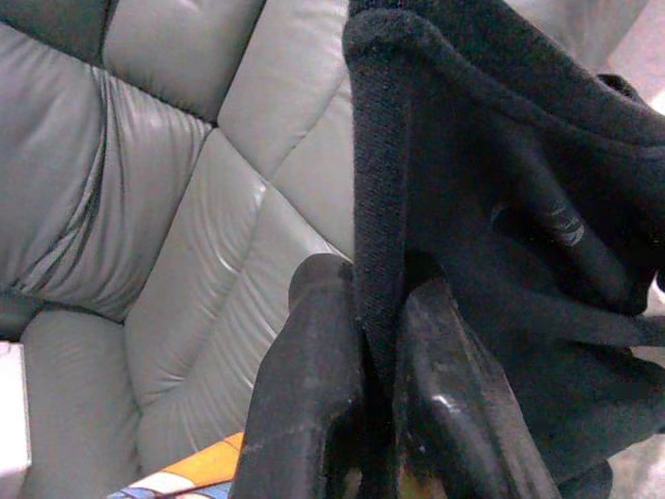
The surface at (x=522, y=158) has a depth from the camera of 10 cm.
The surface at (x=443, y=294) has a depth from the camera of 7 cm.
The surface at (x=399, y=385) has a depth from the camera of 6 cm.
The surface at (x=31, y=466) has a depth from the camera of 71 cm.
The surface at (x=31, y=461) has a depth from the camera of 72 cm.
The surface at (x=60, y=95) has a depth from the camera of 75 cm.
